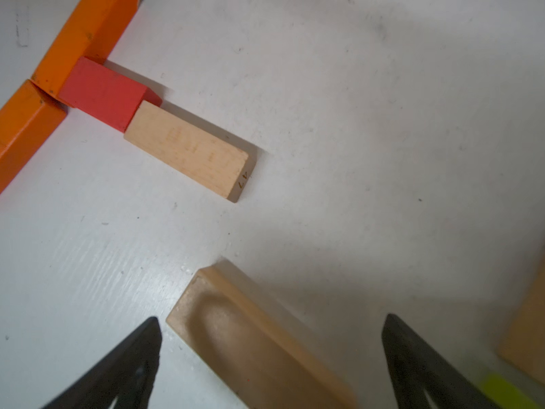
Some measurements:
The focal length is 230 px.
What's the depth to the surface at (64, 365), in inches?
5.1 inches
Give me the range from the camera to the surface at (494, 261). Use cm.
10.8 centimeters
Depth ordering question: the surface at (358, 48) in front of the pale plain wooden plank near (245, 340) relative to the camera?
no
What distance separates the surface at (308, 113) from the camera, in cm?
12.8 centimeters
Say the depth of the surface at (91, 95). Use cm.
13.8 centimeters
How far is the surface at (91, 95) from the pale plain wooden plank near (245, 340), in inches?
6.3 inches
